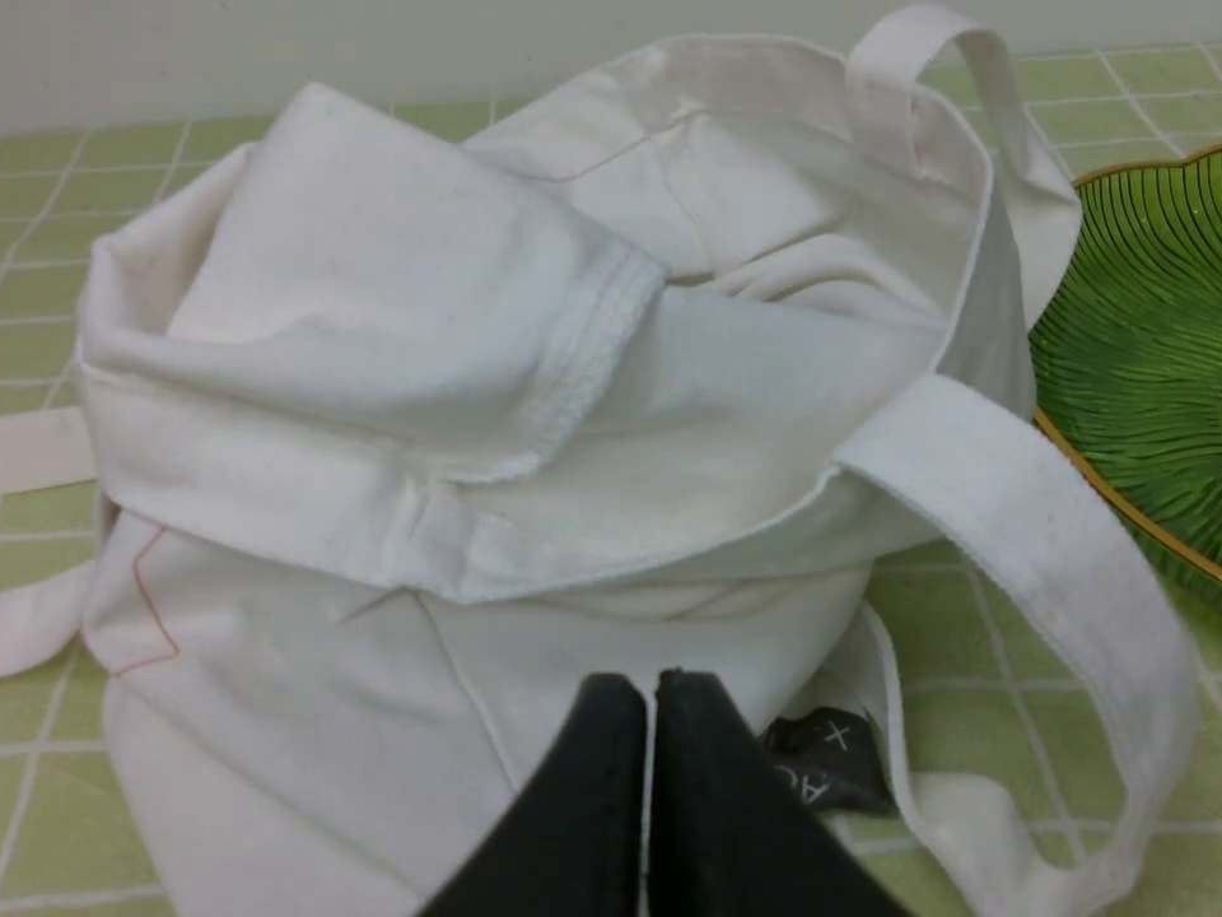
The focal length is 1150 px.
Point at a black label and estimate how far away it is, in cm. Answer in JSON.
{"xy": [822, 766], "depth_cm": 25.0}
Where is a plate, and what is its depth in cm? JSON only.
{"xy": [1155, 317], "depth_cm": 37.6}
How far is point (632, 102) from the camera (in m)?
0.33
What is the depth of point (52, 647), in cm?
30.1
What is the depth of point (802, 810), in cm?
8.8
